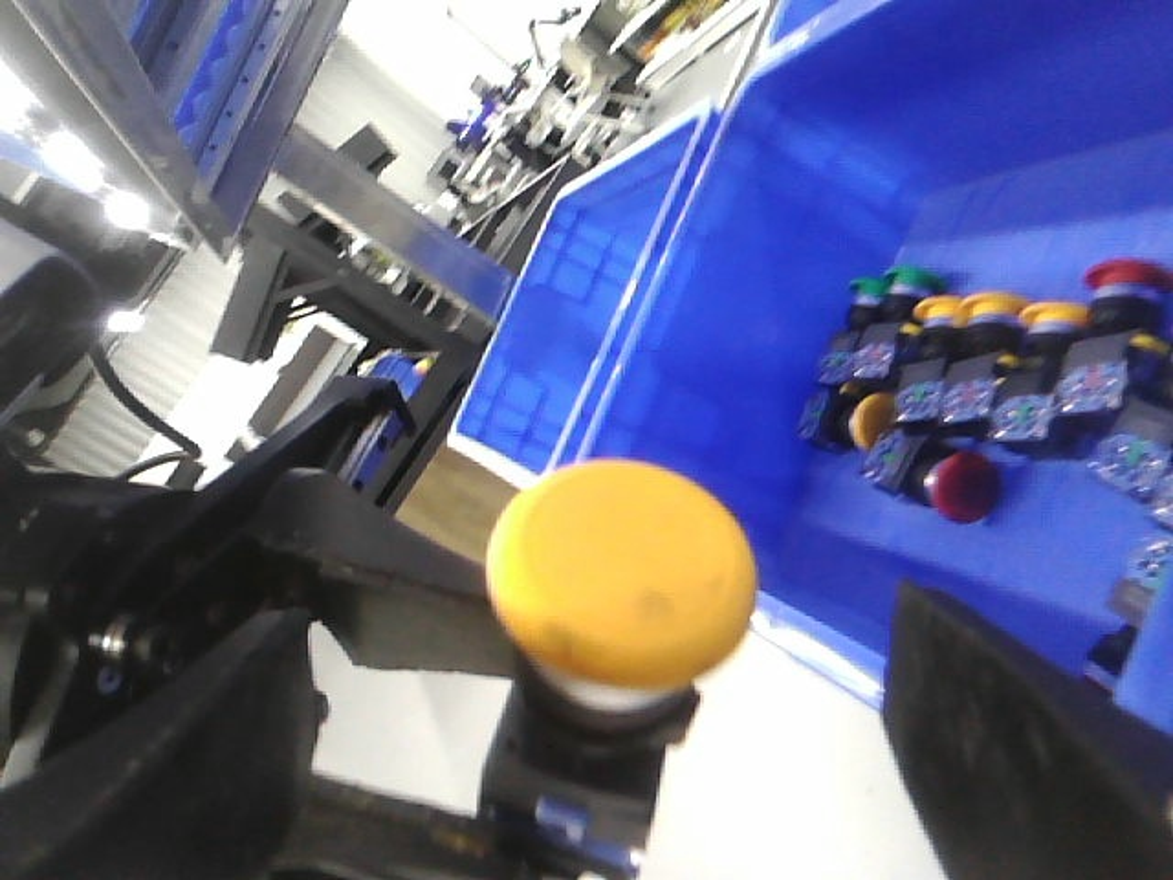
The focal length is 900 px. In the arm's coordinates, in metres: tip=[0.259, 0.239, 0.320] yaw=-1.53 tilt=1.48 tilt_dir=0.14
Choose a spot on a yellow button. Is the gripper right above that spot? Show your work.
Yellow button: pixel (620, 569)
Going straight down, the gripper lands at: (604, 666)
Offset right in the picture ≈ 0.007 m
Offset up in the picture ≈ 0.011 m
Picture right, in the arm's axes = (cos(yaw), sin(yaw)) = (cos(-1.53), sin(-1.53)) = (0.041, -0.999)
Picture up, in the arm's axes = (-sin(yaw), cos(yaw)) = (0.999, 0.041)
Move = offset right × picture right + offset up × picture up = 0.007 × (0.041, -0.999) + 0.011 × (0.999, 0.041) = (0.011, -0.007) m
Goal = tip + move = (0.259, 0.239) + (0.011, -0.007) = (0.270, 0.232) m
Distance to move = √(0.011² + (-0.007)²) = 0.013 m
Lined up (within 0.02 m)? 0.013 < 0.02, so yes
